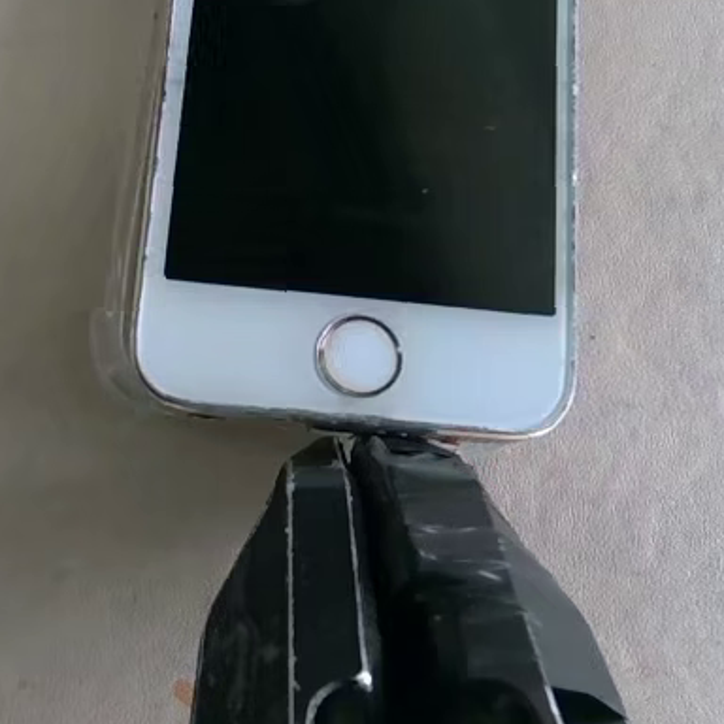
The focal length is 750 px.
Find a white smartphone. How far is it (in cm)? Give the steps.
Location: (359, 227)
Edges: (149, 187), (573, 192)
Apparent size = √((573 - 149)² + (192 - 187)²) = 424 px
Real size ≈ 5.5 cm
Depth = focal length · real size / apparent size = 750 · 5.5 / 424 = 9.7 cm
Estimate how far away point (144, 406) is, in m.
0.10
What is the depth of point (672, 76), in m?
0.12
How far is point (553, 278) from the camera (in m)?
0.10
